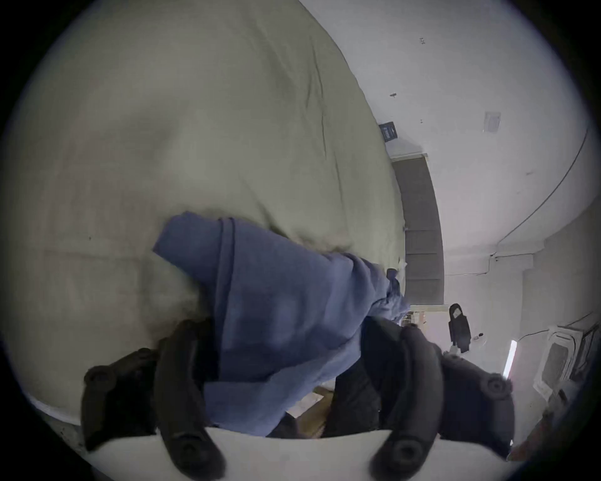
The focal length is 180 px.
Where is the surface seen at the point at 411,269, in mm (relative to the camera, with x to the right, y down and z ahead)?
(718, 182, 999)

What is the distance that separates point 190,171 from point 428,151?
1710mm

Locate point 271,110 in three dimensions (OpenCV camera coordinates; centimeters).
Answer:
(-2.7, -11.9, 13.1)

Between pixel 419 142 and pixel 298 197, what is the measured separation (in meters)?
1.52

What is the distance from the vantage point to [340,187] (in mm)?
252

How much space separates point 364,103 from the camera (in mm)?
703

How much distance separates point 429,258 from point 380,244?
0.77 meters

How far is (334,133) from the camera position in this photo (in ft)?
0.83

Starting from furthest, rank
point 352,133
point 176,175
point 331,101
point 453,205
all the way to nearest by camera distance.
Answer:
point 453,205
point 352,133
point 331,101
point 176,175

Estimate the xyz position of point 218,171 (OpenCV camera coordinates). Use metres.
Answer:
(-0.050, -0.042, 0.094)

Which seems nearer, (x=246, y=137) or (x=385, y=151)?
(x=246, y=137)

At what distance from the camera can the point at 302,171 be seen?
0.17 m

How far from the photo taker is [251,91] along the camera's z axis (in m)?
0.11

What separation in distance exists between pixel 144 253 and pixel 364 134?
601 mm

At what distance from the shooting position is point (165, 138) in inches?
2.55

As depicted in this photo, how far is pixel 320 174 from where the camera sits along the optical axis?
203 mm

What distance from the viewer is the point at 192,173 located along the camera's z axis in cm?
8.1

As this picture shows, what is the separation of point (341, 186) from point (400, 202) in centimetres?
104.7

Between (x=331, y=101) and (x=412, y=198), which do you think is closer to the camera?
(x=331, y=101)

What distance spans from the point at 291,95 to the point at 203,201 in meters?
0.16

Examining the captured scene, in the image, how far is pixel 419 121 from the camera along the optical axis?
89.0cm

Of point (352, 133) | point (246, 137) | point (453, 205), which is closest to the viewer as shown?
point (246, 137)

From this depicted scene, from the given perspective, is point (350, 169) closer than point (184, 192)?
No
